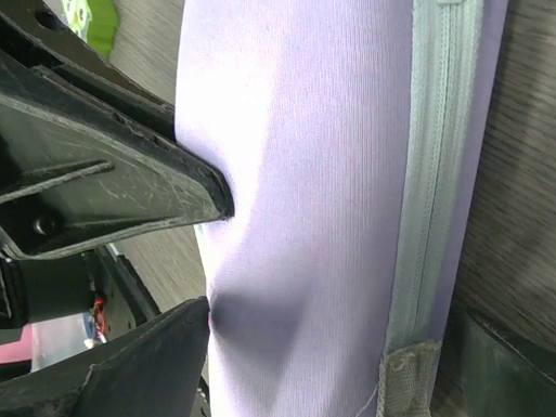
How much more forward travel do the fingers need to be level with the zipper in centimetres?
0.7 cm.
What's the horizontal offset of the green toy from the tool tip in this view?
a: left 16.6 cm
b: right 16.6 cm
a
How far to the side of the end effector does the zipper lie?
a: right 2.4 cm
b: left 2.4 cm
a
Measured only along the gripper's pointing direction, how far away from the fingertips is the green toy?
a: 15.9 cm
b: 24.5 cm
b
